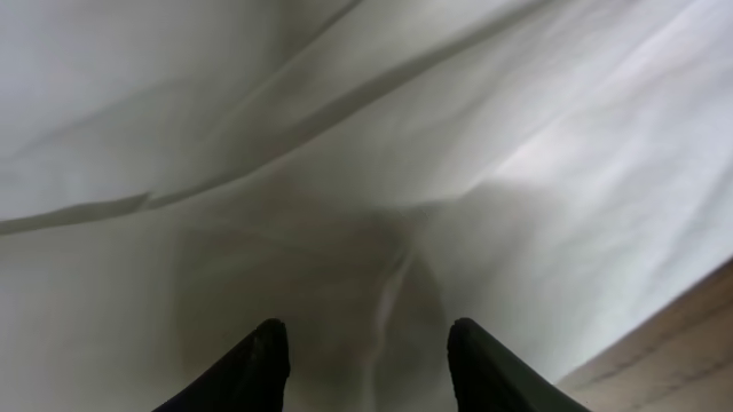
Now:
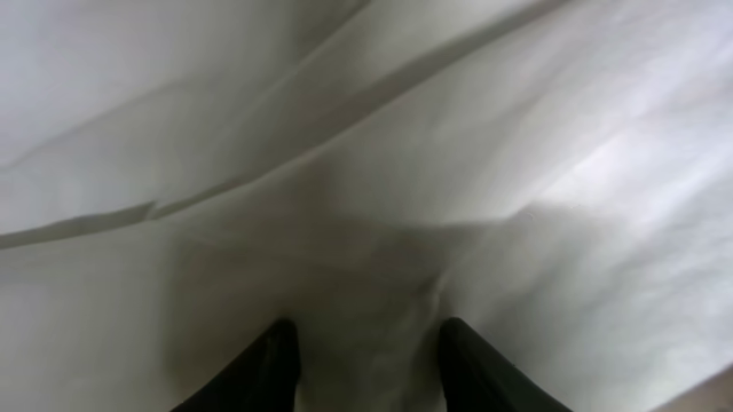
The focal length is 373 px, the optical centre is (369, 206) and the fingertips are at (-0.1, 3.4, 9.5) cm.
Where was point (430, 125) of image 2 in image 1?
[398, 124]
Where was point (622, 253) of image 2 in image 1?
[562, 231]
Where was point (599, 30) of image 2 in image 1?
[537, 42]
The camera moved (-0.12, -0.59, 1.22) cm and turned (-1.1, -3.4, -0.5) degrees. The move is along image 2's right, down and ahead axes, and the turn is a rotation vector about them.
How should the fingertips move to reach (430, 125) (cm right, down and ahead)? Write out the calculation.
In image 1: (398, 124)
Lens distortion: small, but the shift is too small to rely on once the turn is undone
Depth by eye ≈ 9.7 cm
Right of the camera = (x - centre x) · depth / focal length = (430 - 369) · 9.7 / 373 = 1.6 cm
Down from the camera = (y - centre y) · depth / focal length = (125 - 206) · 9.7 / 373 = -2.1 cm
From the fingertips = (right, down, depth) - fingertips = (1.6, -2.1, 9.7) - (-0.1, 3.4, 9.5) = (1.7, -5.5, 0.2) cm
Would the fingertips close on that exact spot? no
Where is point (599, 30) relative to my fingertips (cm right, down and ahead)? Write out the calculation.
In image 1: (537, 42)
Lens distortion: small
Without the rotation = (537, 42) rotated by (1.1, 3.4, 0.5) degrees = (568, 30)
Disparity in x = 568 - 599 = -31 px
Pixels from centre = 568 - 369 = 199 px
Depth = (focal length · move right - pixels from centre · move ahead) / disparity = (373 · (-0.12) - 199 · 1.22) / (-31) = (-44.76 - 242.78) / (-31) = -287.54 / (-31) = 9.3 cm
Right of the camera = (x - centre x) · depth / focal length = (599 - 369) · 9.3 / 373 = 5.7 cm
Down from the camera = (y - centre y) · depth / focal length = (30 - 206) · 9.3 / 373 = -4.4 cm
From the fingertips = (right, down, depth) - fingertips = (5.7, -4.4, 9.3) - (-0.1, 3.4, 9.5) = (5.8, -7.8, -0.2) cm
Would the fingertips close on that exact spot? no
